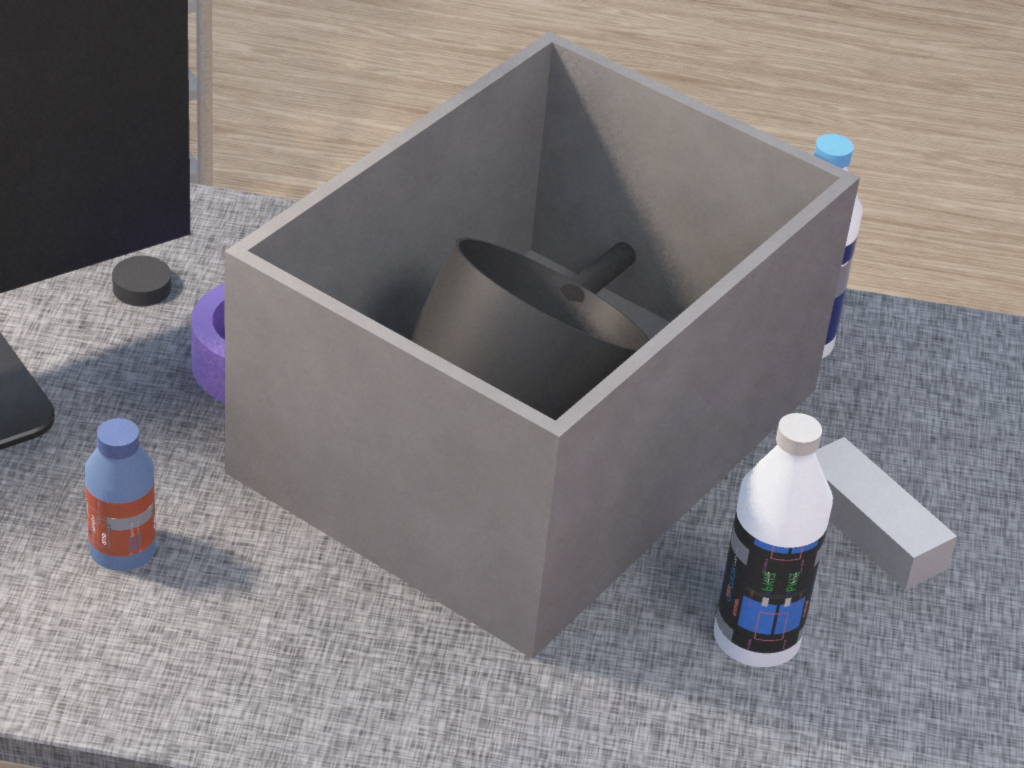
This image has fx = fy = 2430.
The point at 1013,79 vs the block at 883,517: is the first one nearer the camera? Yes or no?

No

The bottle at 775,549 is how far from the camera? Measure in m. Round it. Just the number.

1.7

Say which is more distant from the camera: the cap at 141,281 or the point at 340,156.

point at 340,156

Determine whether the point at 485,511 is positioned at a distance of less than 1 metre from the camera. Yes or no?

No

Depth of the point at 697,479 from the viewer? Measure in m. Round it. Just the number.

1.9

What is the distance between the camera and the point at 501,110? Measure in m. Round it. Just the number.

2.0

